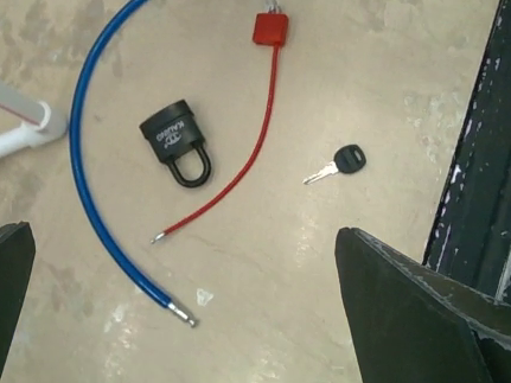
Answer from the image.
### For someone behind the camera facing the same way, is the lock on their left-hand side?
yes

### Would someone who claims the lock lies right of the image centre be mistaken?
yes

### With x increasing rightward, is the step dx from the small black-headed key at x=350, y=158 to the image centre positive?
no

